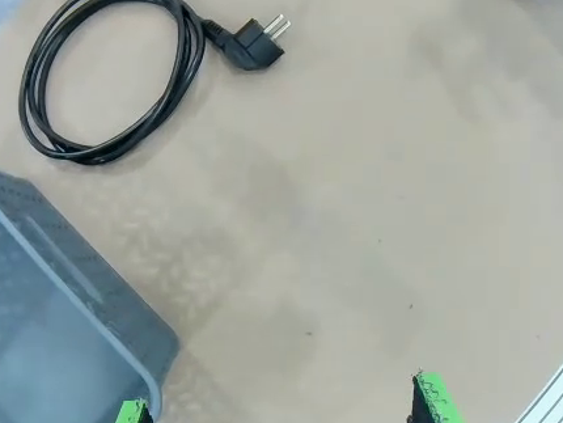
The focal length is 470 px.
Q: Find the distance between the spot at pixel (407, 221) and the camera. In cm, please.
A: 37.2 cm
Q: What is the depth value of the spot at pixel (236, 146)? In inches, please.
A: 14.5 in
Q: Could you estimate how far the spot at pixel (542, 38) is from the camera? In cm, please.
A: 38.5 cm
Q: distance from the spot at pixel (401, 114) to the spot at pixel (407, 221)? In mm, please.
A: 88 mm
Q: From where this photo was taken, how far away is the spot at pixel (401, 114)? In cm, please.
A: 37.4 cm
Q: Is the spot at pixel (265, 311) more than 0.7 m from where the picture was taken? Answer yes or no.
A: no
